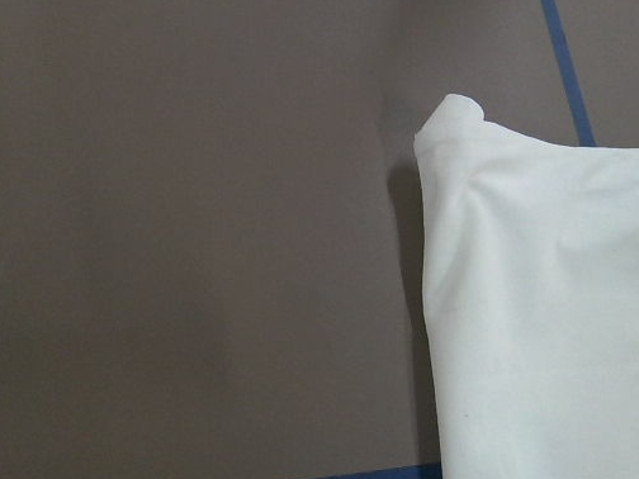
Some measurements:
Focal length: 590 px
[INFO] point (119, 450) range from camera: 25.9 centimetres
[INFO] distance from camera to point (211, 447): 26.4 centimetres
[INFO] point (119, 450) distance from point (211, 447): 4.0 centimetres
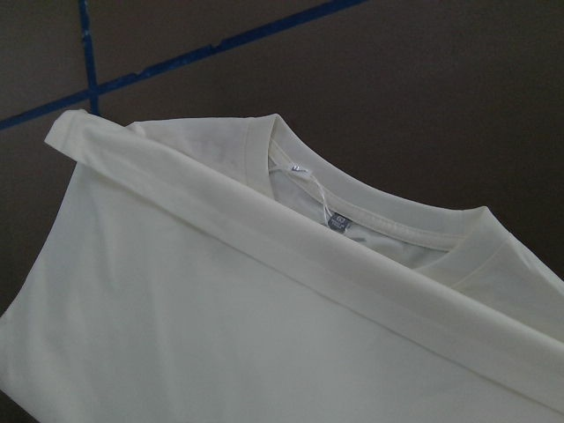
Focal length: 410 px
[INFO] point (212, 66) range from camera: 34.8 centimetres
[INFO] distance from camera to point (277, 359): 30.9 centimetres
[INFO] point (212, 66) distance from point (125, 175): 12.2 centimetres
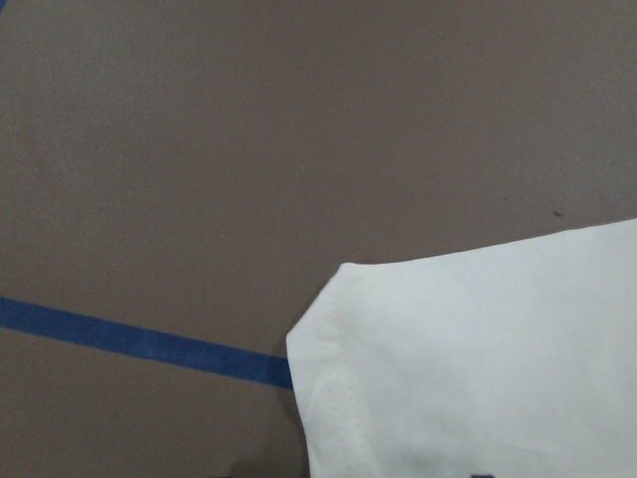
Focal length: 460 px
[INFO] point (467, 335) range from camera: 16.2 centimetres
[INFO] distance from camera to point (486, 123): 19.3 centimetres
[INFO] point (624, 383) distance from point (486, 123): 10.9 centimetres
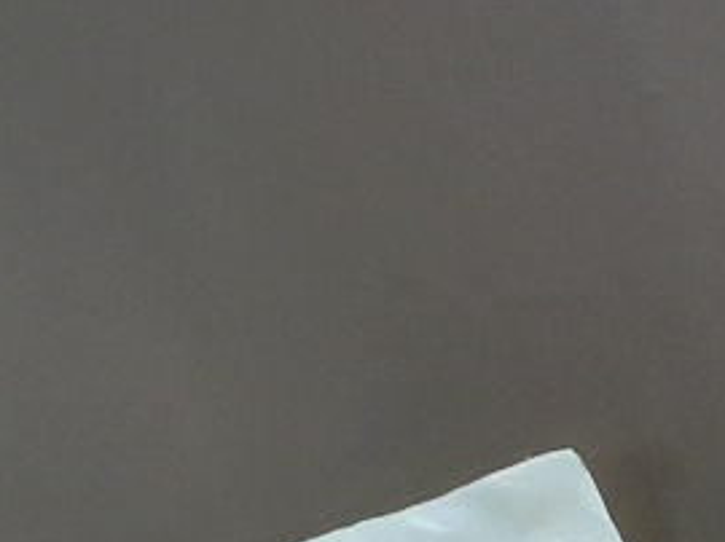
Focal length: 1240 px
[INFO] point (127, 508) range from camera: 32.6 centimetres
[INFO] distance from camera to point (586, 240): 28.4 centimetres
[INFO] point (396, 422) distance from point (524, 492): 3.5 centimetres
